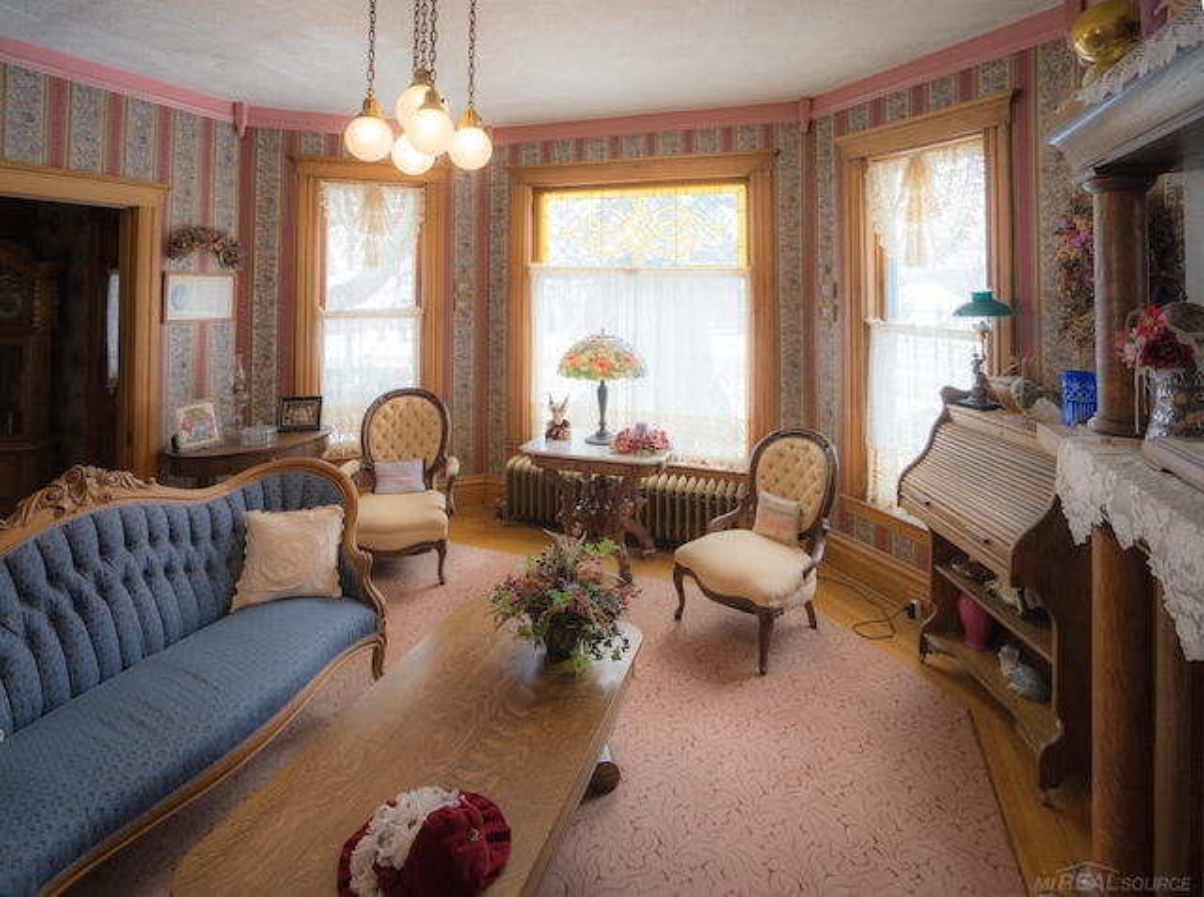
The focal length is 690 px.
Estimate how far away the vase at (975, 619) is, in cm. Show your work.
Opposite edges: (967, 595), (980, 651)
Physical size: about 27.2 cm
Apparent size = sqrt((980 - 967)^2 + (651 - 595)^2) = 57 px
Distance from the camera = focal length * physical size / apparent size = 690 * 27.2 / 57 = 329.3 cm
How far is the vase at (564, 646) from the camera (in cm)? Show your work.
Opposite edges: (557, 623), (557, 664)
Physical size: about 14.6 cm
Apparent size = 664 - 623 = 41 px
Distance from the camera = focal length * physical size / apparent size = 690 * 14.6 / 41 = 245.7 cm
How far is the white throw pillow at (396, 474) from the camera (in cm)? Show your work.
Opposite edges: (373, 478), (425, 474)
Physical size: about 36.9 cm
Apparent size = sqrt((425 - 373)^2 + (478 - 474)^2) = 52 px
Distance from the camera = focal length * physical size / apparent size = 690 * 36.9 / 52 = 489.6 cm
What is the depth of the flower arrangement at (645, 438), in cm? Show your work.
Opposite edges: (612, 444), (671, 444)
Physical size: about 38.7 cm
Apparent size = 671 - 612 = 59 px
Distance from the camera = focal length * physical size / apparent size = 690 * 38.7 / 59 = 452.6 cm
